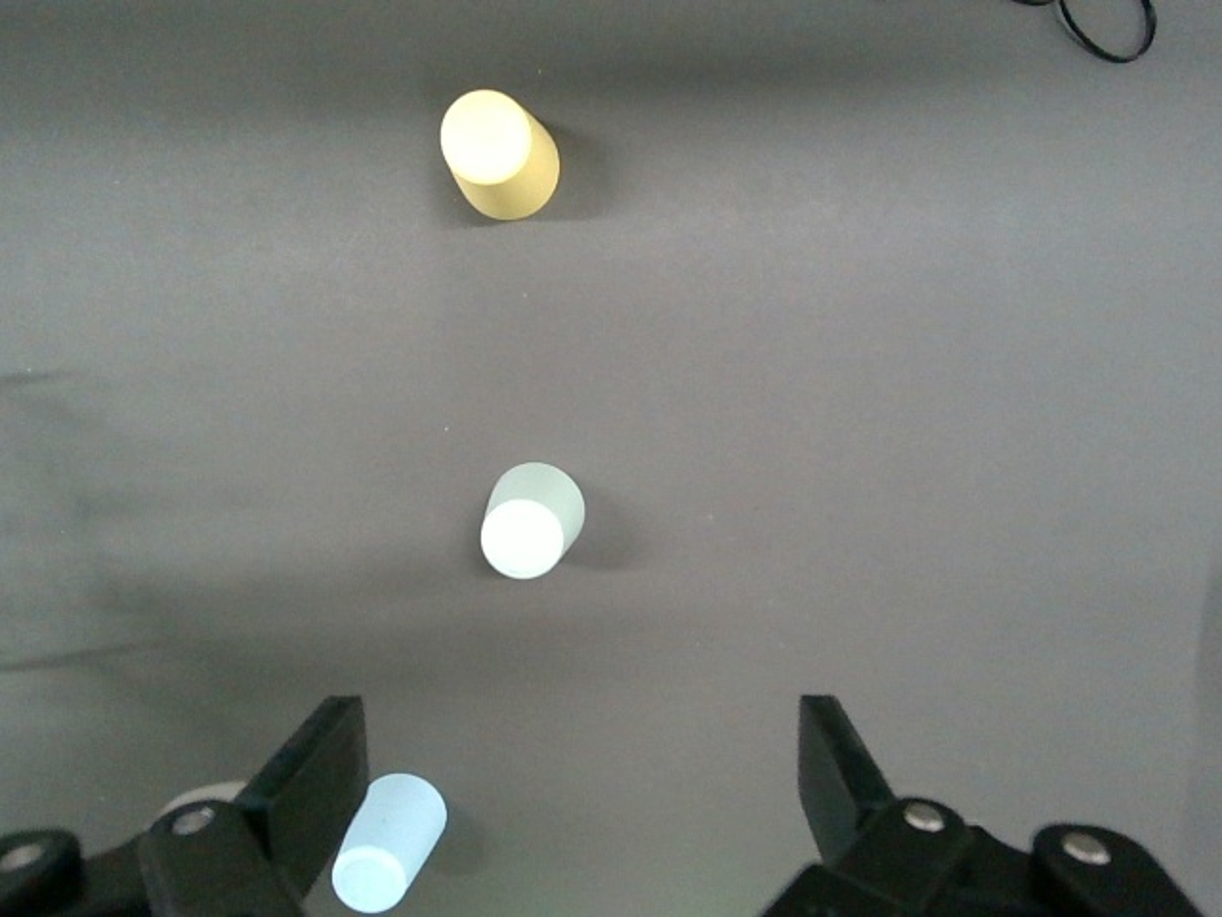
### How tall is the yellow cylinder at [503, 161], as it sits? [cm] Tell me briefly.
It's 8.7 cm tall.

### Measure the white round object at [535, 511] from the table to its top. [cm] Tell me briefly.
I'd say 8.7 cm.

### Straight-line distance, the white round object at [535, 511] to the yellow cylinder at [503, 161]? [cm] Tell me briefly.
It's about 22.4 cm.

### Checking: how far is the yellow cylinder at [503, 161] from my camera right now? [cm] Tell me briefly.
Roughly 45.9 cm.

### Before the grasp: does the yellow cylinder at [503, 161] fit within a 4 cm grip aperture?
no

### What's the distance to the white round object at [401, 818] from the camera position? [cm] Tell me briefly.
Somewhere near 58.6 cm.

